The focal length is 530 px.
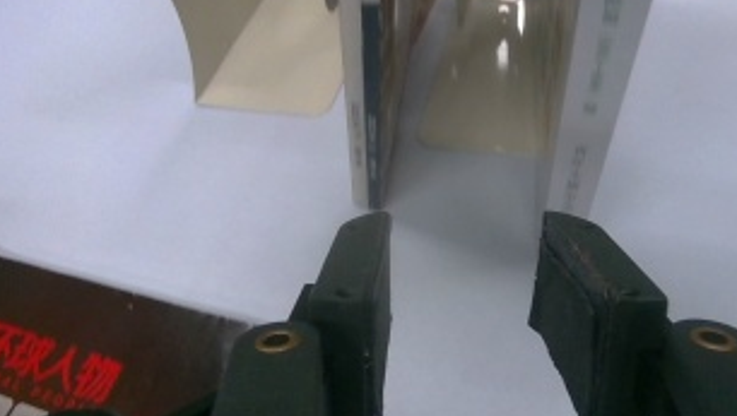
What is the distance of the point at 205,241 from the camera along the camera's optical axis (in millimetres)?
266

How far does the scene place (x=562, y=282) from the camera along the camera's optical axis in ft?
0.28

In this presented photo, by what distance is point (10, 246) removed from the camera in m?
0.29

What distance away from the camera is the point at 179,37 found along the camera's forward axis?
36.8cm

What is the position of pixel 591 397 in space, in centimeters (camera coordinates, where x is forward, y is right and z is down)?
(7.5, 3.3, 2.9)

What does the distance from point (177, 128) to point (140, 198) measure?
0.05 m

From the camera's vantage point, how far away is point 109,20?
0.40 metres

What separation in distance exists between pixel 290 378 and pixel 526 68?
0.26 meters

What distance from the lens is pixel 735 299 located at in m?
0.19

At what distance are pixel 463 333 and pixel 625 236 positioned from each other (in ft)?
0.27

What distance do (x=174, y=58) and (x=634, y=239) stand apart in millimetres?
299

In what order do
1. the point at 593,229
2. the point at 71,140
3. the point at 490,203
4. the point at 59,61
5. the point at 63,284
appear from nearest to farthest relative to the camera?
the point at 593,229 < the point at 490,203 < the point at 63,284 < the point at 71,140 < the point at 59,61

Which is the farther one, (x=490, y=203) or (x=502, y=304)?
(x=490, y=203)

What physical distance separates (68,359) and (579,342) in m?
0.23

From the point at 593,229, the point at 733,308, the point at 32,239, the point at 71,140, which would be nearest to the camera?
the point at 593,229

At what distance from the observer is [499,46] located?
0.29 meters

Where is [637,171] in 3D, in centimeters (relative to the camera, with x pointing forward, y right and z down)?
(23.1, 12.4, -1.7)

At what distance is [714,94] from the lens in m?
0.24

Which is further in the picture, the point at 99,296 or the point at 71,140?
the point at 71,140

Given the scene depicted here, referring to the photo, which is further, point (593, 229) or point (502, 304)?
point (502, 304)

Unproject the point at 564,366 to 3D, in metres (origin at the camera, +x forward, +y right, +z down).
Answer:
(0.086, 0.034, 0.027)

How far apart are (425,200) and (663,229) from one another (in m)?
0.11

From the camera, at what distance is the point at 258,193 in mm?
275
